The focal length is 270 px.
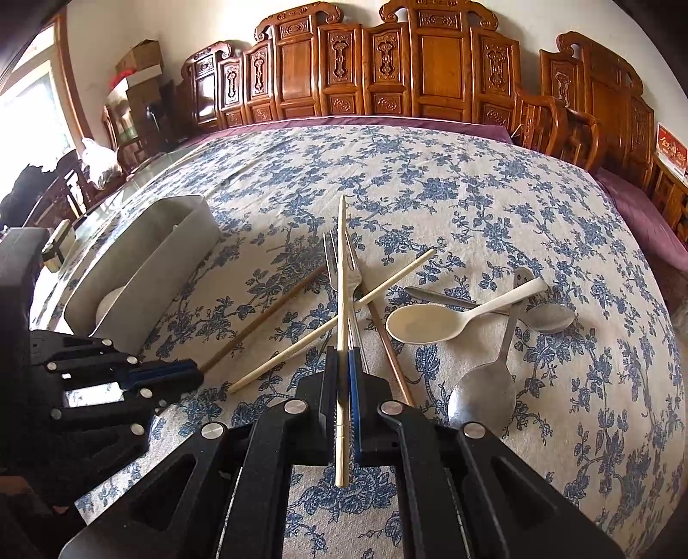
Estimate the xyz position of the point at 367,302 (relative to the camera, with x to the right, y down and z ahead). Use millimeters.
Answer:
(19, 9, 196)

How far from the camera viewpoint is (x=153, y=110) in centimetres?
108.1

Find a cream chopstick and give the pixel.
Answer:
(342, 275)

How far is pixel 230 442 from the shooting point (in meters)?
0.065

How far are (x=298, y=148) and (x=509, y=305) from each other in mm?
448

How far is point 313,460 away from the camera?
6.5cm

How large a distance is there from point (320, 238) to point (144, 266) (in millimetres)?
174

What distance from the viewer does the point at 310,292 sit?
215 mm

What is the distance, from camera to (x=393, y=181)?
1.060 ft

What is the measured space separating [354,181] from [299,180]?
8.2cm

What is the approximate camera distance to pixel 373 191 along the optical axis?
30.7 centimetres

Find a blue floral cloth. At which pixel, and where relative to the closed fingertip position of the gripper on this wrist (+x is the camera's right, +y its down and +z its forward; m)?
(473, 207), offset (0.152, -0.134, 0.142)

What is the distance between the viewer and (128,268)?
26.1 cm

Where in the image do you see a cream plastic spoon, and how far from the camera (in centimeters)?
(430, 325), 17.0 centimeters

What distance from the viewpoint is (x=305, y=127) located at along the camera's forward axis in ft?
1.832

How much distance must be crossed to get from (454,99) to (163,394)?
1.257m

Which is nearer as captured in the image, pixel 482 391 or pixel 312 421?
pixel 312 421

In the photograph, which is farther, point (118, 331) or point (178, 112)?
point (178, 112)

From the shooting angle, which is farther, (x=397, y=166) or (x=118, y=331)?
(x=397, y=166)

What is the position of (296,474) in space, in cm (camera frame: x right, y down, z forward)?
(-2.7, 10.7, 12.6)
